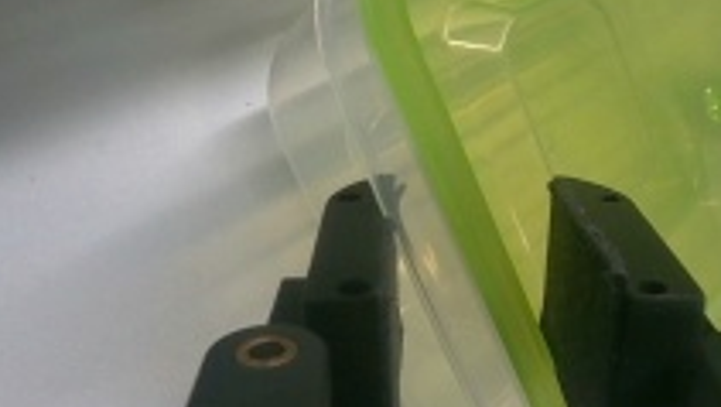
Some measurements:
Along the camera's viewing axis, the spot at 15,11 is 5 in out.
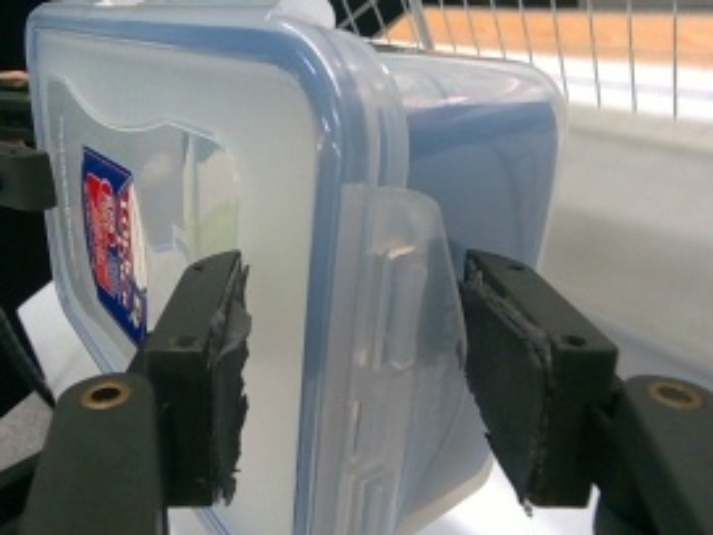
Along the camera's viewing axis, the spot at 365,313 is 4 in out.
